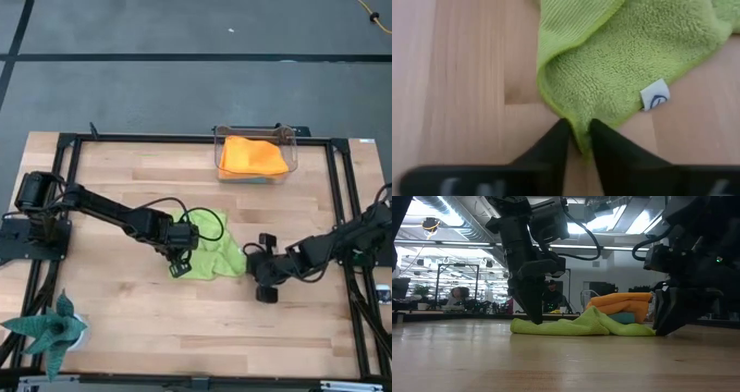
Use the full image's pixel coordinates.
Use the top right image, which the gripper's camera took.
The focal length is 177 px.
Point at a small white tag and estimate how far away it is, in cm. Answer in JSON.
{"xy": [655, 94], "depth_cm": 10.4}
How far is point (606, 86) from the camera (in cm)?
10.3
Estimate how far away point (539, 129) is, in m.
0.097
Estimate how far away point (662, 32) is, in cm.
11.2
